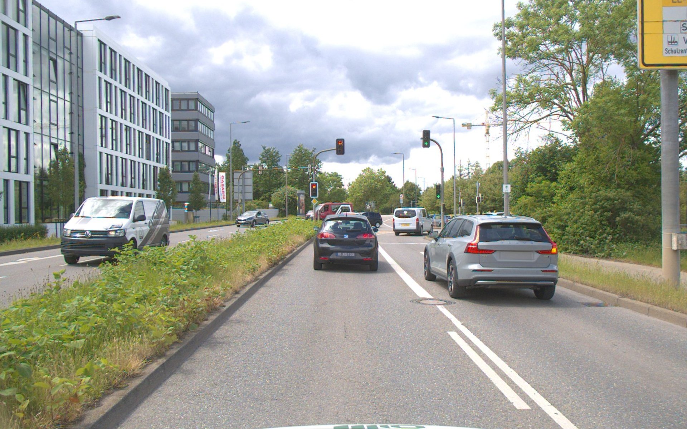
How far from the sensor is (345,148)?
143 ft

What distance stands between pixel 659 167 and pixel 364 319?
2459 cm

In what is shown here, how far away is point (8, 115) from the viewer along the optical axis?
41049 millimetres

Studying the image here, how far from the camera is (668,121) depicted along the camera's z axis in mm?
24910

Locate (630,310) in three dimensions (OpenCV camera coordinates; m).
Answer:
(4.56, 1.54, 9.35)

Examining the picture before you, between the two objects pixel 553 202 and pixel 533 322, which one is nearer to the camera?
pixel 533 322

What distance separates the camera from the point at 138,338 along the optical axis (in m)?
5.57

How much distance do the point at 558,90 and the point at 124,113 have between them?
2002 inches

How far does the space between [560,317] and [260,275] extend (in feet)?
20.6

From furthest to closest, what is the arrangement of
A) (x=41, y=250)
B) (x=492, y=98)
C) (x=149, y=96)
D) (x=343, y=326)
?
(x=149, y=96), (x=492, y=98), (x=41, y=250), (x=343, y=326)

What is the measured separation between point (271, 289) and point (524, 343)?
18.6 feet

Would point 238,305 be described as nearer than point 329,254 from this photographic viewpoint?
Yes

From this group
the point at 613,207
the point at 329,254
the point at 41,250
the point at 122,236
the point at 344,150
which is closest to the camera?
the point at 329,254

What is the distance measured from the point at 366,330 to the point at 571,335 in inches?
103

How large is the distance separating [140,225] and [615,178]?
21268 mm

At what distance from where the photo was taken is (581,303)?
10.1 m

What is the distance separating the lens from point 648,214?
1020 inches

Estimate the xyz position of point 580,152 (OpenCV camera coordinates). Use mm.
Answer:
(11286, -2726, 28160)

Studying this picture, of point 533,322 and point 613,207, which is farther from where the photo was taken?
point 613,207

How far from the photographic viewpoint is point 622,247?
25144mm

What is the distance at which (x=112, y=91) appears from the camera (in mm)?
59986

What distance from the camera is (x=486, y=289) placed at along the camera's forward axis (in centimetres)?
975

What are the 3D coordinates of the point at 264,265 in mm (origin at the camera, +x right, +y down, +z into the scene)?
(-1954, 1201, 13312)
